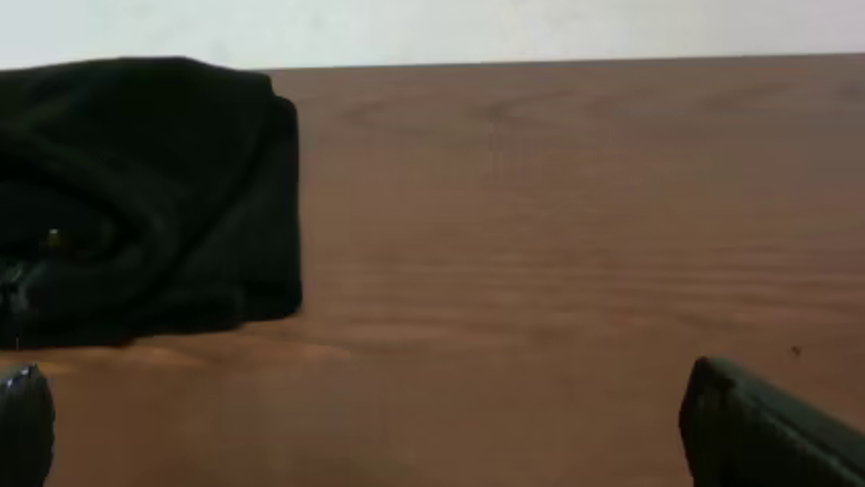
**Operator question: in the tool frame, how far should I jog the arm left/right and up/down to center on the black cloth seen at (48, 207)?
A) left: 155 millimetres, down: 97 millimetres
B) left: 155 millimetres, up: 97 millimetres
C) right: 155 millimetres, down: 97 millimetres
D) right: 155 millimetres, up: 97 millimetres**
A) left: 155 millimetres, down: 97 millimetres

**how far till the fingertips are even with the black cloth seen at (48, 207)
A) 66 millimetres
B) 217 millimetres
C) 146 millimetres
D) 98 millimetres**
B) 217 millimetres

